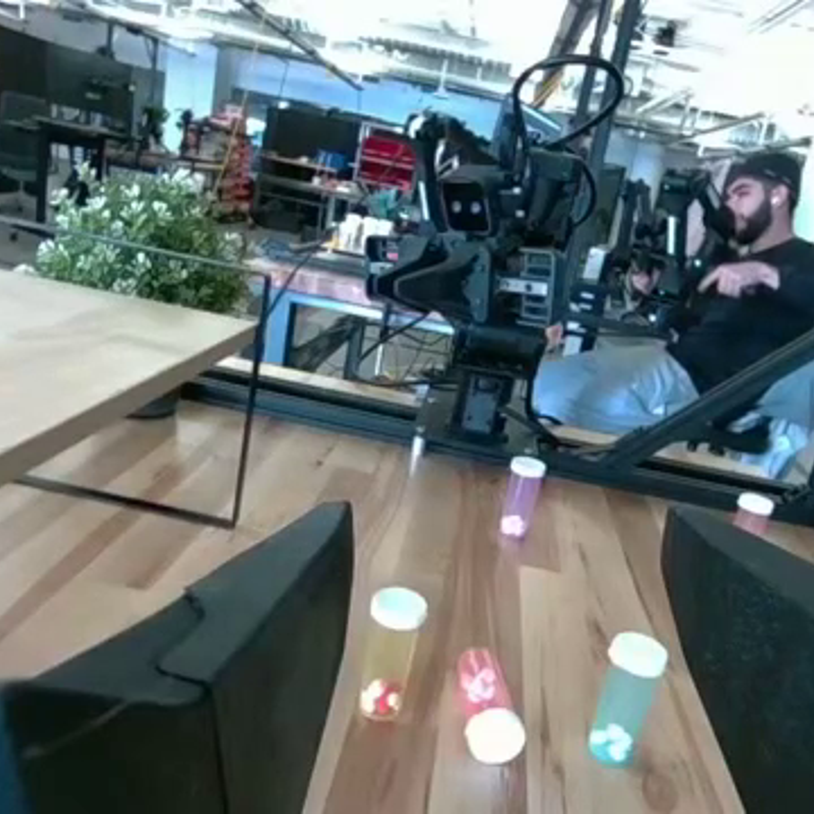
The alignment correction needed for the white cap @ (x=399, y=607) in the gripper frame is 3.9 centimeters to the left and 15.1 centimeters down.
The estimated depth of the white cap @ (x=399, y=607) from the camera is 35.0 centimeters.
